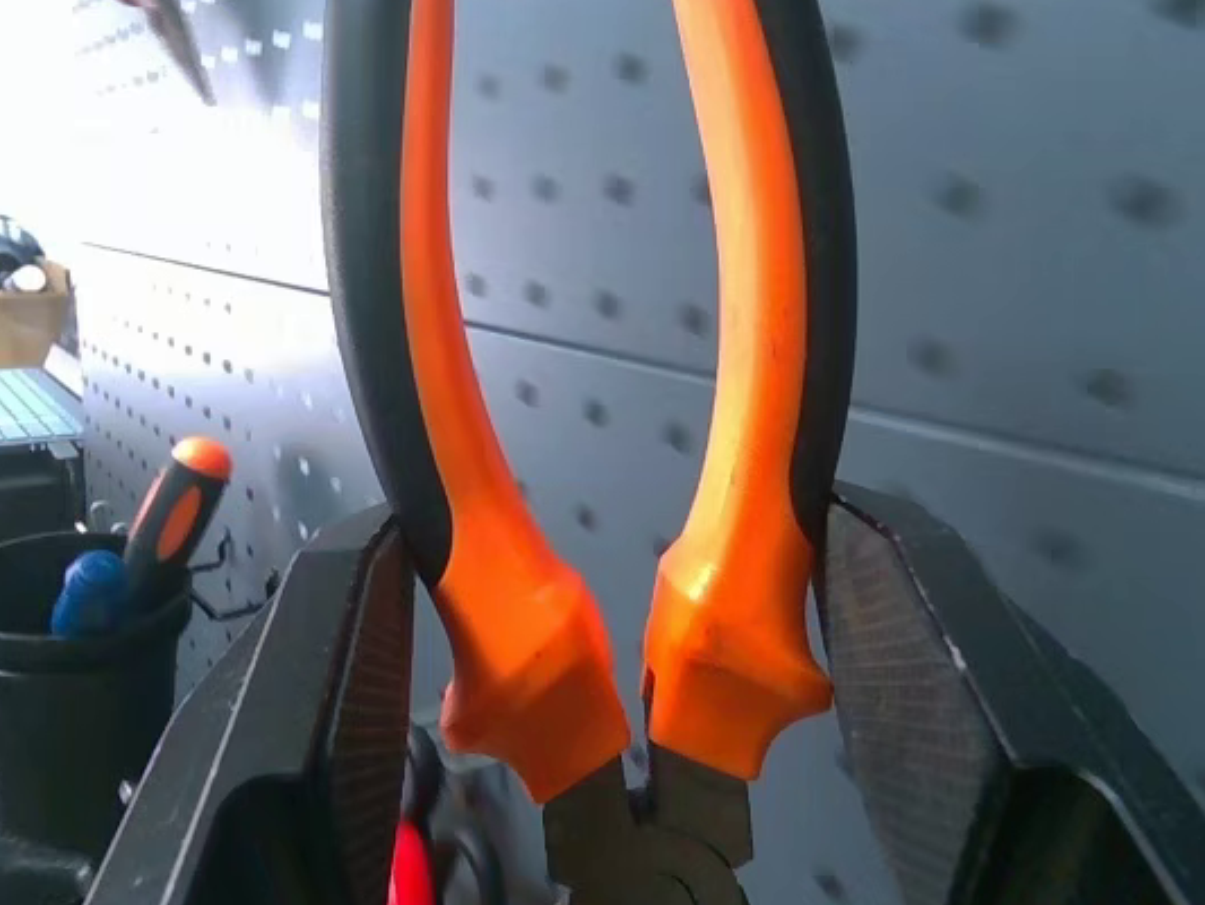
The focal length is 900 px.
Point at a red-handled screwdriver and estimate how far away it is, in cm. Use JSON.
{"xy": [179, 503], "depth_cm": 33.9}
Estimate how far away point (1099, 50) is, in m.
0.120
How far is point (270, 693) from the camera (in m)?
0.068
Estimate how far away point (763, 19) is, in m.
0.081
